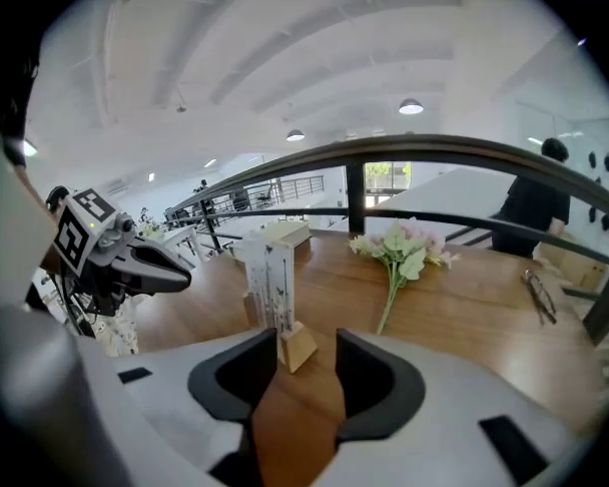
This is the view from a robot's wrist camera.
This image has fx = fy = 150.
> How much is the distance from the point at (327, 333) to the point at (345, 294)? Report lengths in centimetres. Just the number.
7.9
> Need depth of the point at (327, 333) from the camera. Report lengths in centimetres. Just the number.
17.9
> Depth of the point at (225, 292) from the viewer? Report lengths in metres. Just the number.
0.300
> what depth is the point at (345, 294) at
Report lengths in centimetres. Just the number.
24.0
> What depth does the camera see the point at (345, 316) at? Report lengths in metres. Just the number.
0.199
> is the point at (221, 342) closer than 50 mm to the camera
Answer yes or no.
No.
